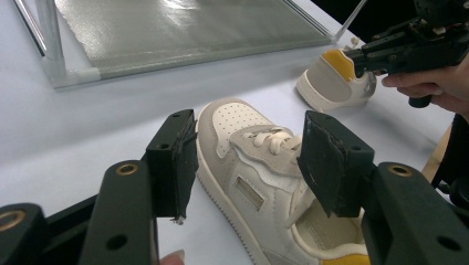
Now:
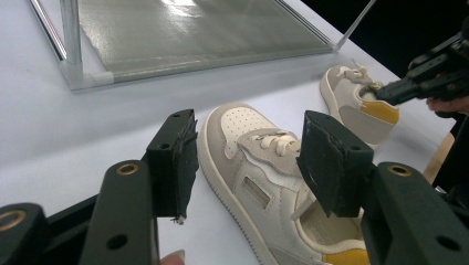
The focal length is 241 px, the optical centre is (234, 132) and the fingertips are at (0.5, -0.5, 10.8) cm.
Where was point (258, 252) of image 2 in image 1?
[253, 255]
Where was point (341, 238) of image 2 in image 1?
[339, 241]
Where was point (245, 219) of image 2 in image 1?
[238, 220]
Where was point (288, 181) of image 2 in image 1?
[282, 182]
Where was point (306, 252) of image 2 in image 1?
[303, 257]
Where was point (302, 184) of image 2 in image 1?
[298, 185]
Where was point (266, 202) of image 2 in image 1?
[259, 204]
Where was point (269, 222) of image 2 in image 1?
[263, 225]
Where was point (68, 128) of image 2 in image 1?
[51, 128]
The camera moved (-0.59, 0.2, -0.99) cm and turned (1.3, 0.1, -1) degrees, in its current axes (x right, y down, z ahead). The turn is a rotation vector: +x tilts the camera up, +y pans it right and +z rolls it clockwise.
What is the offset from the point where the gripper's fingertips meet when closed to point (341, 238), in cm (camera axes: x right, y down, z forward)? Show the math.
Same point in image 1: (339, 241)
Lens distortion: small, but the shift is too small to rely on once the turn is undone
Depth ≈ 13.4 cm
Right of the camera = (x - centre x) * depth / focal length = (341 - 234) * 13.4 / 241 = 5.9 cm
Down from the camera = (y - centre y) * depth / focal length = (238 - 132) * 13.4 / 241 = 5.9 cm
From the fingertips = (right, down, depth) - fingertips = (5.9, 5.9, 13.4) - (0.5, -0.5, 10.8) = (5.4, 6.4, 2.6) cm
Between the fingers? no
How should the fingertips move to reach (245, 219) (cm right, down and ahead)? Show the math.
Same point in image 1: (238, 220)
Lens distortion: small
Without the rotation = (238, 220) rotated by (-1.3, -0.1, 1) degrees = (236, 226)
Shift in x = 236 - 245 = -9 px, too small to triangulate
Depth ≈ 16.9 cm
Right of the camera = (x - centre x) * depth / focal length = (245 - 234) * 16.9 / 241 = 0.8 cm
Down from the camera = (y - centre y) * depth / focal length = (219 - 132) * 16.9 / 241 = 6.1 cm
From the fingertips = (right, down, depth) - fingertips = (0.8, 6.1, 16.9) - (0.5, -0.5, 10.8) = (0.3, 6.6, 6.1) cm
Between the fingers? no
